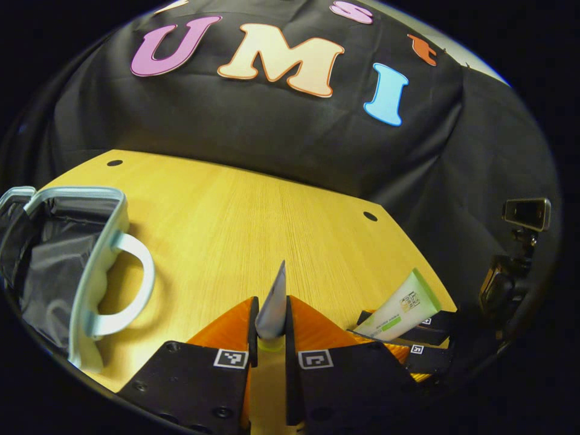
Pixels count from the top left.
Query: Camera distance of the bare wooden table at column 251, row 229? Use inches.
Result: 14.0 in
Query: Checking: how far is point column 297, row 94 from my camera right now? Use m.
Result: 0.459 m
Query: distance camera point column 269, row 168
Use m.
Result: 0.604 m
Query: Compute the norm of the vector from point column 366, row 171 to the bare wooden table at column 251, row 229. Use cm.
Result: 49.5 cm
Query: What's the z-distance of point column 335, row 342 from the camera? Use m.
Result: 0.077 m
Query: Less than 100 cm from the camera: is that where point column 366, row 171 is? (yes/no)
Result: yes
